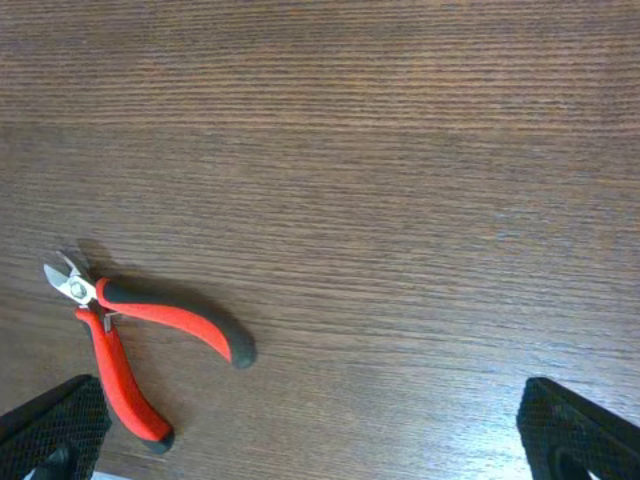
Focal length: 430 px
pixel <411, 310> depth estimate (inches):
7.6
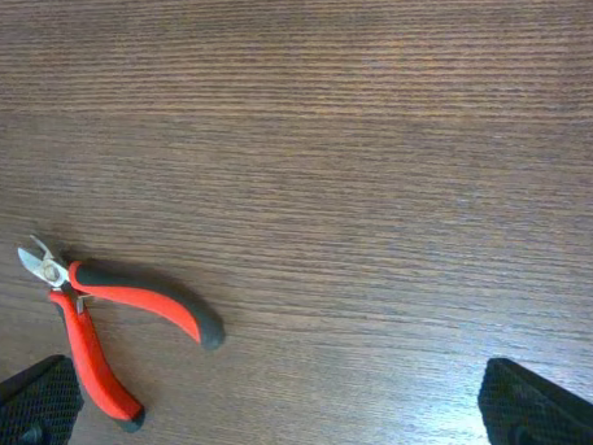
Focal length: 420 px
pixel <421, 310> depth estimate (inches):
7.6
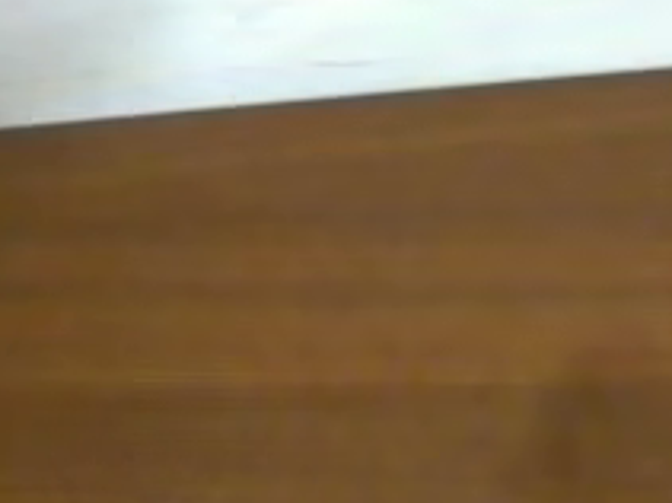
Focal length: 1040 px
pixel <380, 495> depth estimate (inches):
16.9
